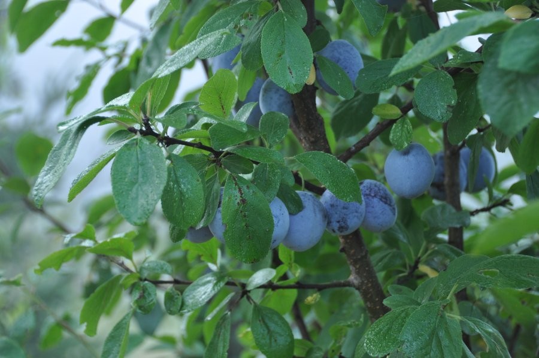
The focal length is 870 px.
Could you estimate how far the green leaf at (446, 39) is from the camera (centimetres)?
46.5
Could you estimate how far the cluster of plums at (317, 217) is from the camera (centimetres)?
65.8
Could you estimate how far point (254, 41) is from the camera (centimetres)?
63.3
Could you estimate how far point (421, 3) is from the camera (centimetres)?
84.6
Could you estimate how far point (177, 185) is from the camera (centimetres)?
55.9
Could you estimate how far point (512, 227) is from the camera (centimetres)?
42.1
